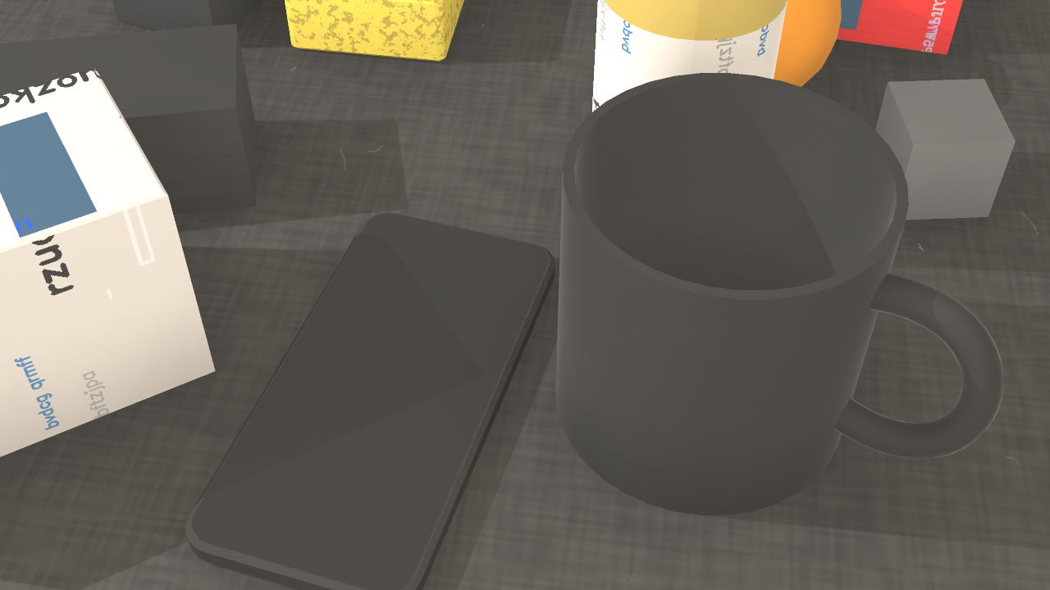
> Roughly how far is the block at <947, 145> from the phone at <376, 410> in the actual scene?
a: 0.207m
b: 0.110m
a: 0.207m
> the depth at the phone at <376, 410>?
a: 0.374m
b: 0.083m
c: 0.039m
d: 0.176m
a: 0.374m
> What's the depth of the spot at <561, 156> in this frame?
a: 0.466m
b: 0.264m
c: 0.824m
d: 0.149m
a: 0.466m
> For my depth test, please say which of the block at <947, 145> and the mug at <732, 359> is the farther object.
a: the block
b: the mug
a: the block
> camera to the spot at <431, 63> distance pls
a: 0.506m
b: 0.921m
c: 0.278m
a: 0.506m
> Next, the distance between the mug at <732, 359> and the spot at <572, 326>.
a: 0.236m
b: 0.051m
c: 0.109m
b: 0.051m
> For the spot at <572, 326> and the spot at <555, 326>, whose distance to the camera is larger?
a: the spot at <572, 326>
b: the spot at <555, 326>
b: the spot at <555, 326>
